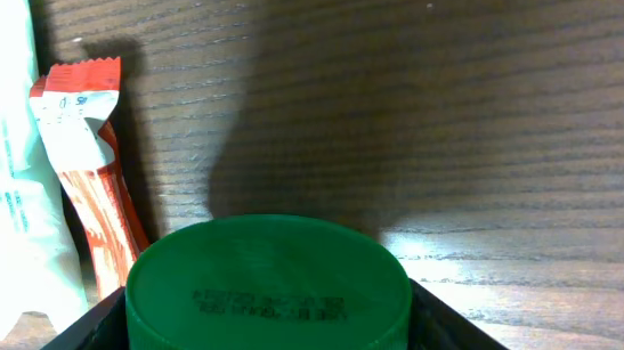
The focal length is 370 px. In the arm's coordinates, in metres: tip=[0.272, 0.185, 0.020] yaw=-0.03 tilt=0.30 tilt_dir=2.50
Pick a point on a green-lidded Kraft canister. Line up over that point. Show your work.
Green-lidded Kraft canister: pixel (268, 295)
Going straight down, the gripper lands at: (282, 260)
Error right in the image ≈ 0.006 m, after correcting for the viewing angle (in raw pixels, the point is left of the landing spot)
Error up in the image ≈ 0.014 m, after correcting for the viewing angle (in raw pixels, the point is below the landing spot)
Image right, in the arm's axes = (cos(yaw), sin(yaw)) = (cos(-0.03), sin(-0.03)) = (1.000, -0.030)
Image up, in the arm's axes = (-sin(yaw), cos(yaw)) = (0.030, 1.000)
Move = error right × image right + error up × image up = 0.006 × (1.000, -0.030) + 0.014 × (0.030, 1.000) = (0.006, 0.014) m
Goal = tip + move = (0.272, 0.185) + (0.006, 0.014) = (0.278, 0.199) m
Length of the move = √(0.006² + 0.014²) = 0.015 m
Lined up to begin with (within 0.02 m)? 0.015 < 0.02, so yes
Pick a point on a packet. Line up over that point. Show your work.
Packet: pixel (73, 97)
Going straight down, the gripper lands at: (282, 260)
Error right in the image ≈ -0.059 m
Error up in the image ≈ 0.054 m
Image right, in the arm's axes = (cos(yaw), sin(yaw)) = (cos(-0.03), sin(-0.03)) = (1.000, -0.030)
Image up, in the arm's axes = (-sin(yaw), cos(yaw)) = (0.030, 1.000)
Move = error right × image right + error up × image up = -0.059 × (1.000, -0.030) + 0.054 × (0.030, 1.000) = (-0.057, 0.056) m
Goal = tip + move = (0.272, 0.185) + (-0.057, 0.056) = (0.215, 0.241) m
Length of the move = √((-0.057)² + 0.056²) = 0.080 m
Lined up to begin with (within 0.02 m)? 0.080 ≥ 0.02, so no
